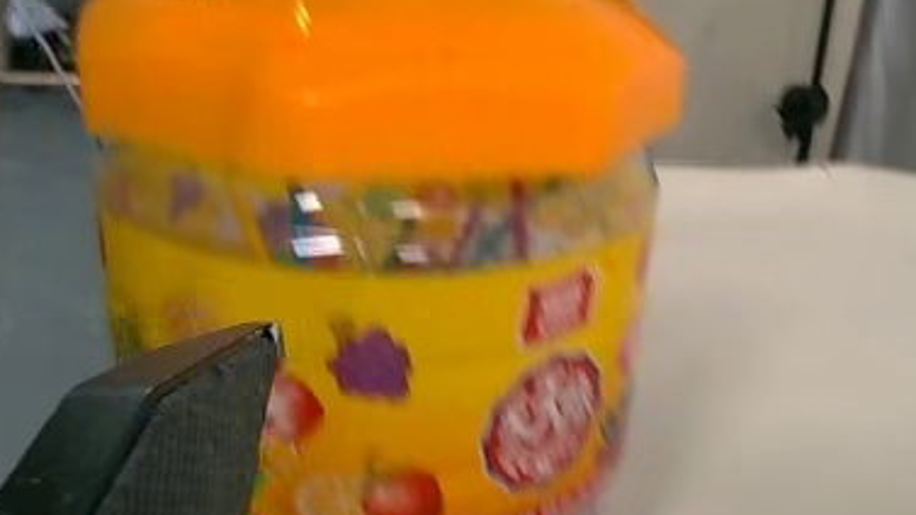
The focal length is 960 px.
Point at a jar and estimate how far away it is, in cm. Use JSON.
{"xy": [380, 423], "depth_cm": 20.1}
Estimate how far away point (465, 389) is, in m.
0.20
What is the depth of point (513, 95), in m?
0.18
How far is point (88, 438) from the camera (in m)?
0.07
